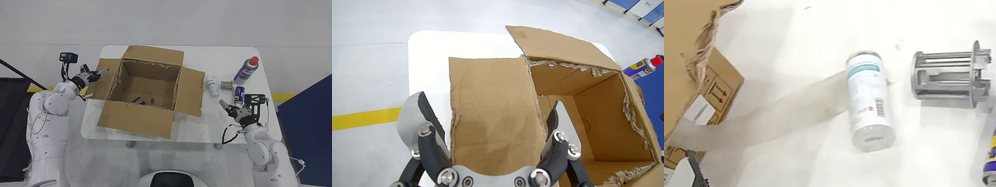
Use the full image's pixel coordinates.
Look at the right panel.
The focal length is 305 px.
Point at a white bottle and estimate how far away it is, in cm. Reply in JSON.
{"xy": [870, 101], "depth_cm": 27.9}
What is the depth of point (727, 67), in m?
0.365
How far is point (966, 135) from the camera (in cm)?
27.3
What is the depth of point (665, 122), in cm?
19.5
